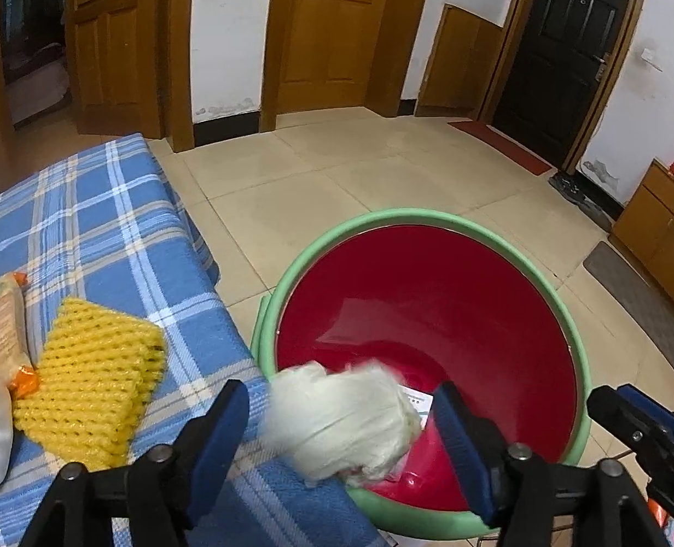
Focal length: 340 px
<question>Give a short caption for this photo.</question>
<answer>Robot gripper working in a home</answer>
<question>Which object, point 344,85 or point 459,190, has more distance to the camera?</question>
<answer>point 344,85</answer>
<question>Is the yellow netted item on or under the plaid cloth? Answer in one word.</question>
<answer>On</answer>
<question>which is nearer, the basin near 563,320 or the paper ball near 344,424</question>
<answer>the paper ball</answer>
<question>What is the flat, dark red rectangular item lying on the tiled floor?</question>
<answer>A doormat</answer>
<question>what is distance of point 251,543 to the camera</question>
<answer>98 mm</answer>
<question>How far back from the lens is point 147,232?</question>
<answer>205 mm</answer>
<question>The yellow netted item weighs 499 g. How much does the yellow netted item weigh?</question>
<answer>The yellow netted item weighs 499 g.</answer>
